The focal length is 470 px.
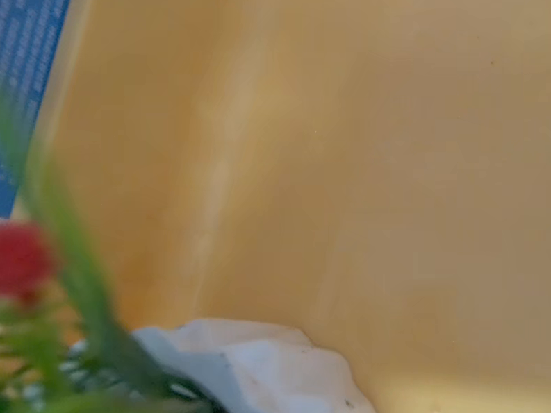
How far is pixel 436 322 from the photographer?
0.534 ft

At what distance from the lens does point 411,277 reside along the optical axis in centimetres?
16.9

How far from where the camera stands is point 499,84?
0.17 meters

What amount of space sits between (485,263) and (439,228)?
20 mm

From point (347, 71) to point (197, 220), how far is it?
0.08 metres

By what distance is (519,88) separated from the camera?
170 mm

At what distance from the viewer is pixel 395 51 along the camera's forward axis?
186 mm

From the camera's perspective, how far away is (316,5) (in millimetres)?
198

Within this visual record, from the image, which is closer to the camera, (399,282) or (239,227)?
(399,282)

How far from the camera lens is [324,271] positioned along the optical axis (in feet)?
0.58

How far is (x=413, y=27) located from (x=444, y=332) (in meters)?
0.11

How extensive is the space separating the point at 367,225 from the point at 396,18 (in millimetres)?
76

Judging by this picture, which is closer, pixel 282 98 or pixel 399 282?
pixel 399 282

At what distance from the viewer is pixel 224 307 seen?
0.606 ft

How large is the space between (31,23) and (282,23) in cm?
10.0

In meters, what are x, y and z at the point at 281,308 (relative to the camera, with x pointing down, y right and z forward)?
(0.038, 0.002, 0.179)

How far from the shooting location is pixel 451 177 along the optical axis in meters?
0.17

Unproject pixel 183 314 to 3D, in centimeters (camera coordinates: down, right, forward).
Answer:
(4.2, -3.7, 18.9)

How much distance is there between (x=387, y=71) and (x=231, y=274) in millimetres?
96

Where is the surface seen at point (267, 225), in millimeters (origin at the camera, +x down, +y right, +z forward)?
(8, -3, 187)
